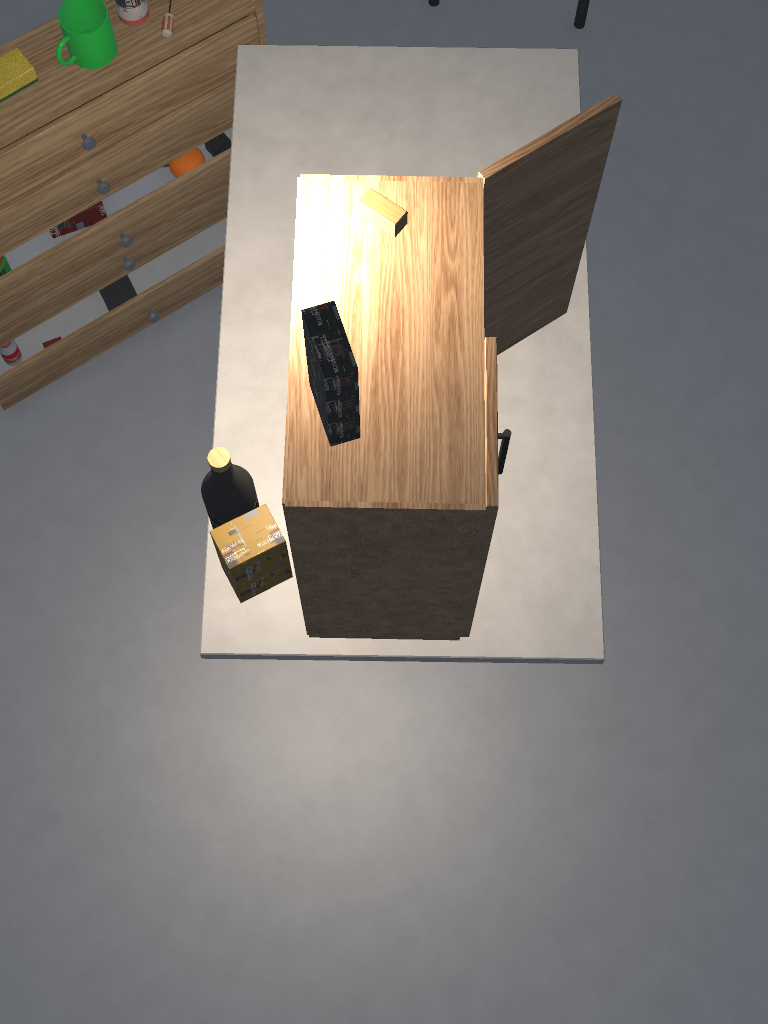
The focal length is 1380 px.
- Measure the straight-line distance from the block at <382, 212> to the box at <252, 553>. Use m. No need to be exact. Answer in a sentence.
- The direct distance between the block at <382, 212> and the box at <252, 553> works out to 0.5 m.
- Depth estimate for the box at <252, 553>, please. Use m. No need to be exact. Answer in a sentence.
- The distance from the camera to the box at <252, 553> is 1.9 m.
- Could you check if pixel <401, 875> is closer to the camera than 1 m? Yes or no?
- No.
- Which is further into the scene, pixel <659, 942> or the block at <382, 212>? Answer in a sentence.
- Of pixel <659, 942> and the block at <382, 212>, the one farther from the camera is pixel <659, 942>.
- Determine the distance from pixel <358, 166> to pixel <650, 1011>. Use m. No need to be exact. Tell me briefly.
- The straight-line distance between pixel <358, 166> and pixel <650, 1011> is 1.7 m.
